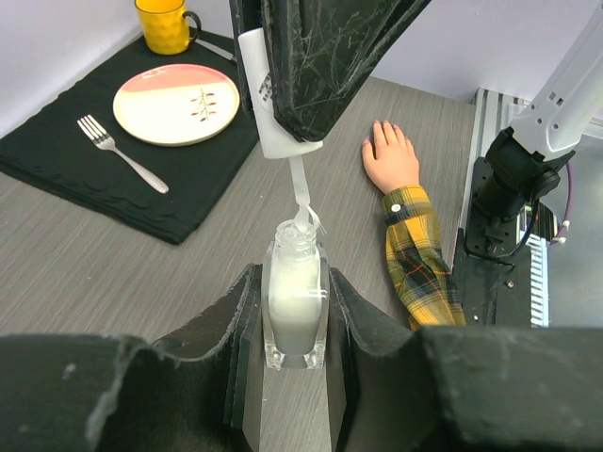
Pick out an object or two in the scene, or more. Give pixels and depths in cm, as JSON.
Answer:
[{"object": "bottle", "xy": [295, 293], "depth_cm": 10.9}]

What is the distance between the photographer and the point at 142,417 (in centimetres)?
3.9

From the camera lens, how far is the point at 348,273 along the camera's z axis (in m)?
0.49

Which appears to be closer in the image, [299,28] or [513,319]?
[299,28]

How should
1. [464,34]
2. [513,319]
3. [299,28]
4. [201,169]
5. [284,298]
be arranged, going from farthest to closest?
1. [464,34]
2. [201,169]
3. [513,319]
4. [284,298]
5. [299,28]

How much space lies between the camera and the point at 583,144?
0.67 metres

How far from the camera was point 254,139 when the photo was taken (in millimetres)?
602

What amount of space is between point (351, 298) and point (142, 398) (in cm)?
7.5

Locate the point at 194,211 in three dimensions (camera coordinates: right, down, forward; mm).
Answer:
(-150, -23, 515)

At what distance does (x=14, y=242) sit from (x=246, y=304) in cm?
52.1

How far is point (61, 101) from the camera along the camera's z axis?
2.032 ft

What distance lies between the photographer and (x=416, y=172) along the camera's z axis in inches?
22.22

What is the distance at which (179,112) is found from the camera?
24.35 inches

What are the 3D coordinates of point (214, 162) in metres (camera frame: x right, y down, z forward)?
(-0.135, -0.101, 0.569)

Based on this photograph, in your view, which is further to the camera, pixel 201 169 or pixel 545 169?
pixel 201 169

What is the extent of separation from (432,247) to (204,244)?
0.30m

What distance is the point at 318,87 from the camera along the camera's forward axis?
0.09 metres

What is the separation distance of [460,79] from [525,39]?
124mm
